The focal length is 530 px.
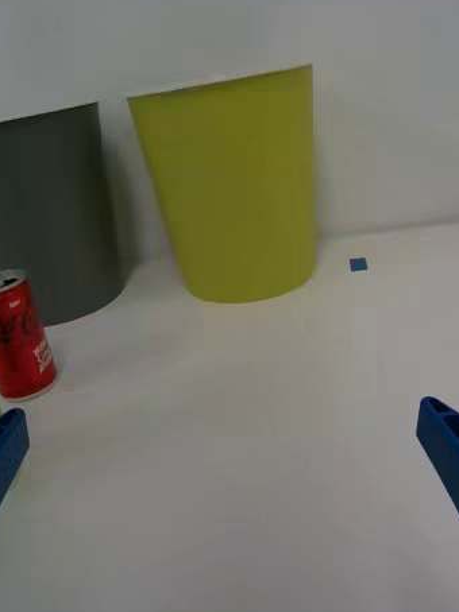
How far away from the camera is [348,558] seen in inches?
11.09

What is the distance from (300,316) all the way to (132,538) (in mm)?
277

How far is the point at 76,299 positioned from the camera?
60.1cm

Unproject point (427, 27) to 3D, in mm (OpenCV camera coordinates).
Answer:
(229, -323, 588)

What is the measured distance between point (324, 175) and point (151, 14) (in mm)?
290

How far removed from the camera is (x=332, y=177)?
681 millimetres

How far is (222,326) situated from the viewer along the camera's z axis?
1.752 feet

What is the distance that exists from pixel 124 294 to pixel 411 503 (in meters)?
0.437

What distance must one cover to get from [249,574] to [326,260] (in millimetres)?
430

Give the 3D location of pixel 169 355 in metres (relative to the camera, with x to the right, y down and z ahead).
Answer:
(-0.056, 0.045, 0.500)

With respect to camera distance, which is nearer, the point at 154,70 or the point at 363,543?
the point at 363,543

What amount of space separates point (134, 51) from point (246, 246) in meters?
0.291

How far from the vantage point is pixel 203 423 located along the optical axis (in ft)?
1.314

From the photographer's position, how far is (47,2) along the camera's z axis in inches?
23.45

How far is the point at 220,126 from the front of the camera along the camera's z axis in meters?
0.478

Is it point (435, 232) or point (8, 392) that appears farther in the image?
point (435, 232)

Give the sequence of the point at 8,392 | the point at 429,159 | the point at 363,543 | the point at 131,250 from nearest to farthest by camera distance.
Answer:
the point at 363,543 < the point at 8,392 < the point at 429,159 < the point at 131,250

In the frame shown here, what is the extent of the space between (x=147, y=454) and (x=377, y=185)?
0.473 meters

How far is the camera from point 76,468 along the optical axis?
1.240ft

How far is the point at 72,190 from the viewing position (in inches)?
21.72

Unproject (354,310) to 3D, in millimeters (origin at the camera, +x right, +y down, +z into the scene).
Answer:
(122, 4, 522)

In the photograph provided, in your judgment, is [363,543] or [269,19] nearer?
[363,543]

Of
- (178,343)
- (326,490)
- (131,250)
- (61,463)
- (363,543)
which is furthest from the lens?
(131,250)
